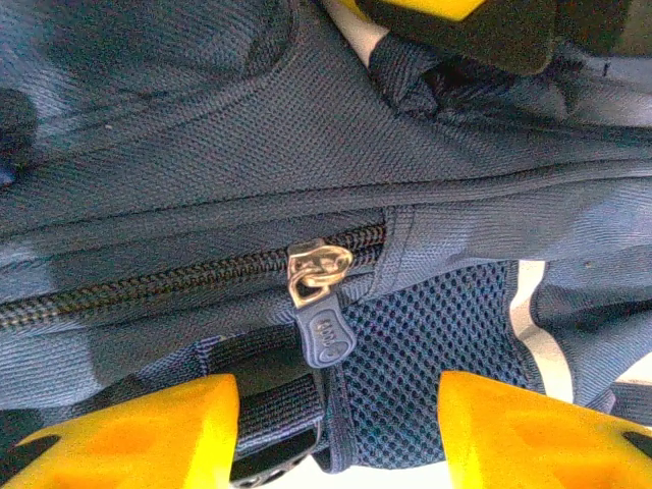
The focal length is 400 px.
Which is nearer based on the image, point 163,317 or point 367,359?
point 163,317

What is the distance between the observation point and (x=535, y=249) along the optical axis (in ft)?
0.379

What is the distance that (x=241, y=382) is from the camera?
0.098m

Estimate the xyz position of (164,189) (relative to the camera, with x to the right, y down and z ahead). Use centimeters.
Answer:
(-3.2, -1.1, 7.6)

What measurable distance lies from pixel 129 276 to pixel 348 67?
0.211 feet

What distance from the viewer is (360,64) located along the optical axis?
0.089m

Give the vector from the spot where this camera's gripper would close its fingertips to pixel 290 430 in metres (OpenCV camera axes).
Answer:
(-0.011, 0.010, 0.004)

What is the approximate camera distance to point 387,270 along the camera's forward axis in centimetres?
9.9

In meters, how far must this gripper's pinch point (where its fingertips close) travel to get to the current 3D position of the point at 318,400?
0.011

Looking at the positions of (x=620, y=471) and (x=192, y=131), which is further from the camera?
(x=192, y=131)

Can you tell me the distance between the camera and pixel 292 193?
0.084 metres

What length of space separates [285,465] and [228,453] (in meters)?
0.020

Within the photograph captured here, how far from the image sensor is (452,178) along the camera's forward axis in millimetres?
96

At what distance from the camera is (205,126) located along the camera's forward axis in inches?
3.04

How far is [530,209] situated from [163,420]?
9.9 cm

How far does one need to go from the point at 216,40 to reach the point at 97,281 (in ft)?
0.171

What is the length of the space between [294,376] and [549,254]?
8.3cm

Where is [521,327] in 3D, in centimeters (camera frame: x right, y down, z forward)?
(6.5, 2.8, 13.6)

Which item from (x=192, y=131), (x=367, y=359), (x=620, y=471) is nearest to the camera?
(x=620, y=471)

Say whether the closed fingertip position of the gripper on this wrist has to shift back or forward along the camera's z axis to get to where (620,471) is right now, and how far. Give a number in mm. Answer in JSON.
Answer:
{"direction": "back", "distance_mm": 37}

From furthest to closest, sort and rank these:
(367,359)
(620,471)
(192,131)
(367,359) → (192,131) → (620,471)

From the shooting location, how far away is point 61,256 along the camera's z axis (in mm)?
76

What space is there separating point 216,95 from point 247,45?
1.1 cm

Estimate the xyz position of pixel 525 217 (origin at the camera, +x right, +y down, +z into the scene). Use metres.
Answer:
(0.052, -0.007, 0.107)

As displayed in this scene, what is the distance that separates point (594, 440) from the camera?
2.39 inches

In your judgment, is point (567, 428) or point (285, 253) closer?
point (567, 428)

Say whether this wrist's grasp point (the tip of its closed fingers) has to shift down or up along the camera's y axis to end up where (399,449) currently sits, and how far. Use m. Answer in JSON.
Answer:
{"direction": "down", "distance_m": 0.024}
